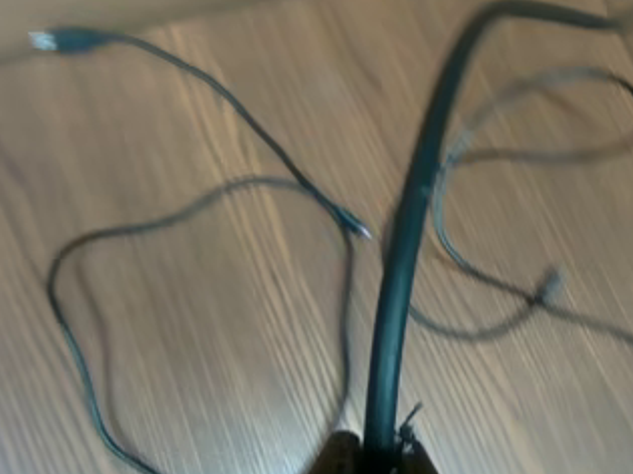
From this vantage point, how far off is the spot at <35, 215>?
approx. 19.1 inches
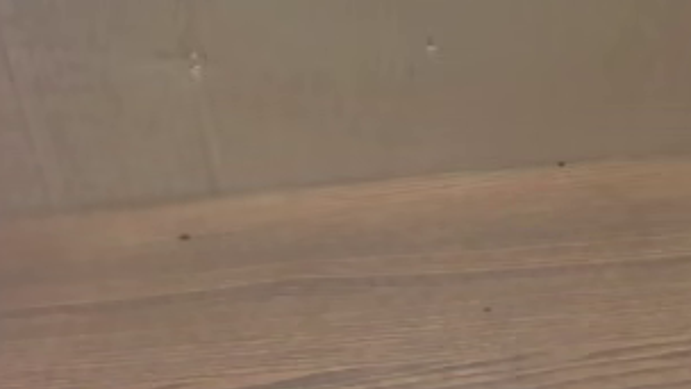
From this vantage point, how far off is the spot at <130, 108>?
approx. 25.3 inches
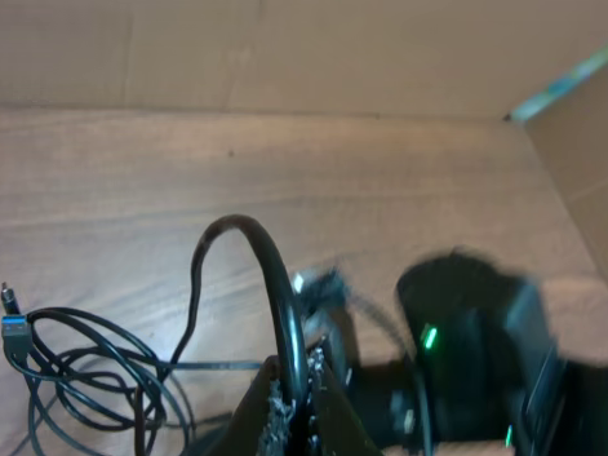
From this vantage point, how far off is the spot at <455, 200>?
approx. 31.2 inches
